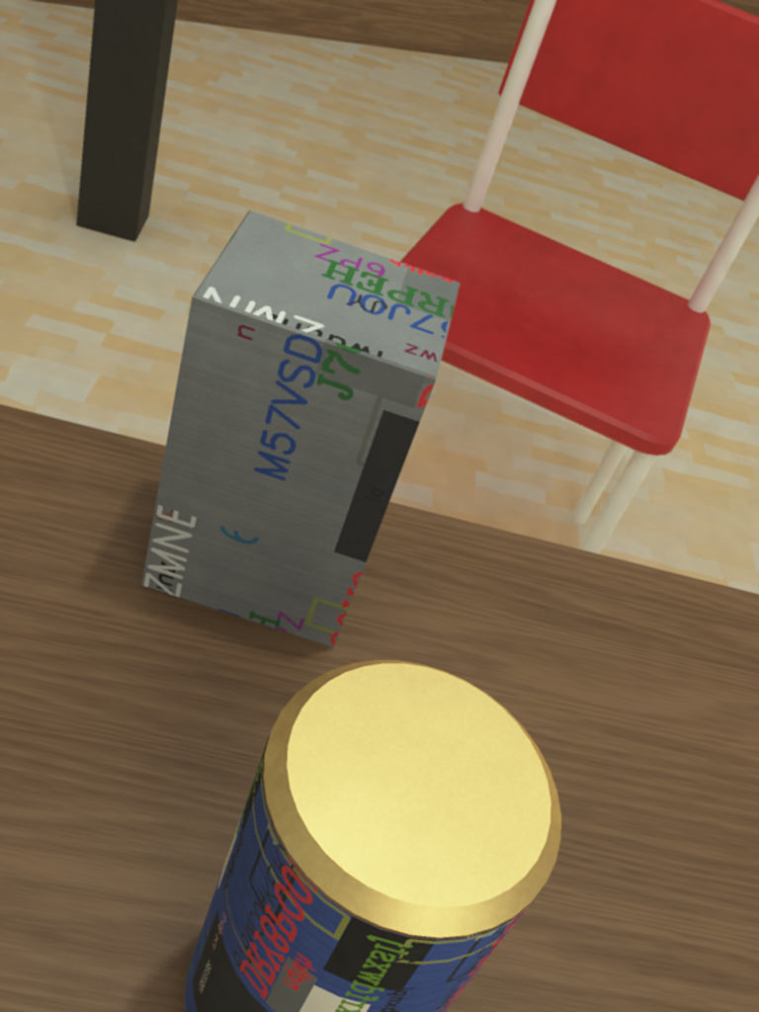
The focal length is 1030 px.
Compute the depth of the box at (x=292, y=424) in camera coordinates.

13.0in.

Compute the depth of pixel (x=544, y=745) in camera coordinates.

15.3in.

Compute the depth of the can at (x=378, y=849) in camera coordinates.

7.9in.

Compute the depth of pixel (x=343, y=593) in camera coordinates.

14.8in.

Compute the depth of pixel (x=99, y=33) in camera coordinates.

73.3in.

